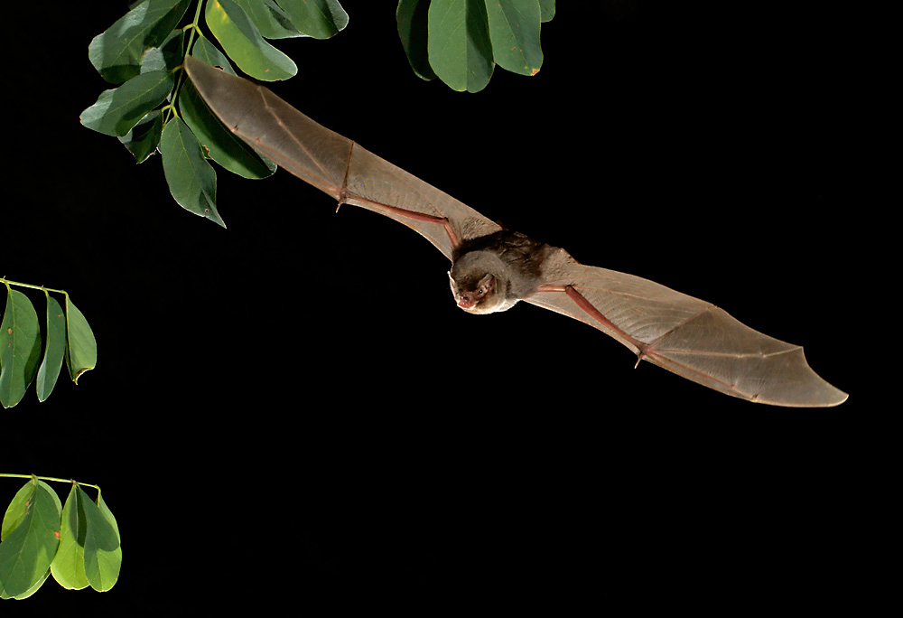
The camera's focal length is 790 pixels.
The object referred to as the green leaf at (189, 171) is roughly 0.053 m long.
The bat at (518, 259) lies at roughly 0.361 m from the camera.
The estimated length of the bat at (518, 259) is 0.336 m.
